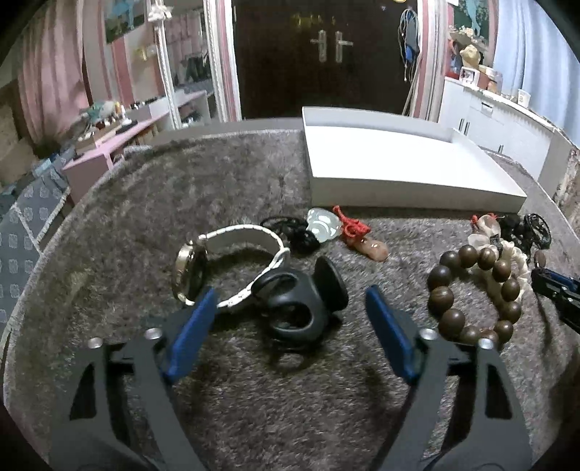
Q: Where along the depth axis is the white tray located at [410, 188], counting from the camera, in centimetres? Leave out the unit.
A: 18.7
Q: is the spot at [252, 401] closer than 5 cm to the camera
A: No.
